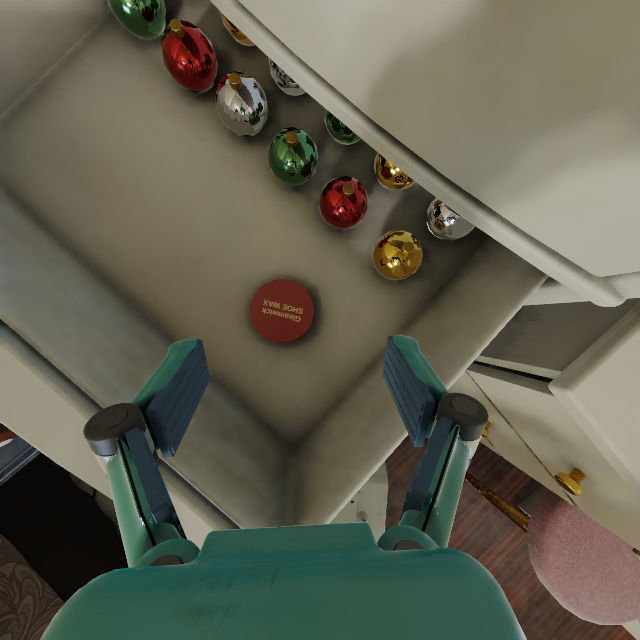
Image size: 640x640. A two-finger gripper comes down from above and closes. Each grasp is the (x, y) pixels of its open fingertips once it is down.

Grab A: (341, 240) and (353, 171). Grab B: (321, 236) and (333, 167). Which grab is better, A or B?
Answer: A

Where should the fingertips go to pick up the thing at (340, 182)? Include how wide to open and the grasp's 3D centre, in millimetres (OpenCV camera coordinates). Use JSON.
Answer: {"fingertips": [[310, 192], [374, 217]], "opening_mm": 74, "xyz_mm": [24, -124, 302]}

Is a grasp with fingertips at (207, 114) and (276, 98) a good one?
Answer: Yes

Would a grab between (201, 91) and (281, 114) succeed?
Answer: Yes

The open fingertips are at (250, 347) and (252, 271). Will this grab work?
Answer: No

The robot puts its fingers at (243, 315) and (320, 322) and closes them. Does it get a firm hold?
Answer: Yes

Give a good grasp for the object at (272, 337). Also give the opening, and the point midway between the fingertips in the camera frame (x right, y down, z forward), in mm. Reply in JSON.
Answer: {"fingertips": [[266, 346], [299, 276]], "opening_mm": 90, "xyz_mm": [-43, -10, 323]}

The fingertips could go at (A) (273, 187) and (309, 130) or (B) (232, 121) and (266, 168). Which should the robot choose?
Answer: A

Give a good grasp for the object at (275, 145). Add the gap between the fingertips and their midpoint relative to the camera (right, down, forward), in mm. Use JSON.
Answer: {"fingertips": [[261, 142], [323, 173]], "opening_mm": 73, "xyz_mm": [-29, -173, 298]}

